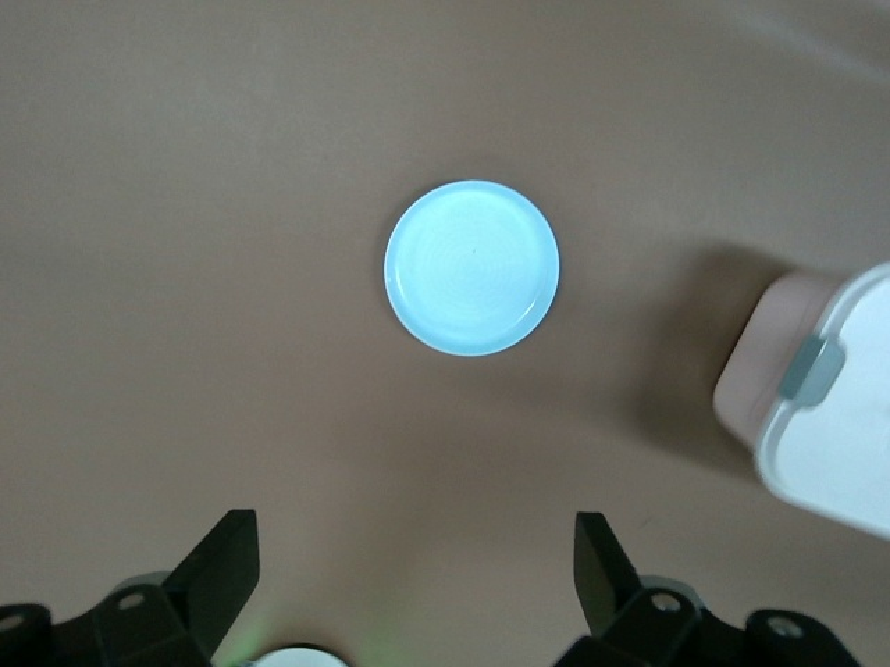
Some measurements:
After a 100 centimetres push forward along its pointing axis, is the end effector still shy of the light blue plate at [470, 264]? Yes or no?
no
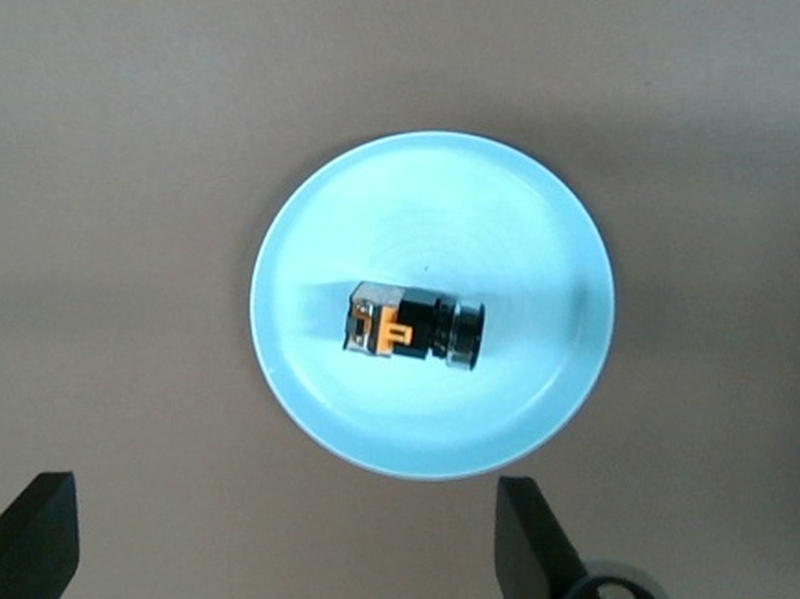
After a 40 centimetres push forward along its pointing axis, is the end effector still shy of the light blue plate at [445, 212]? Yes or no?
no
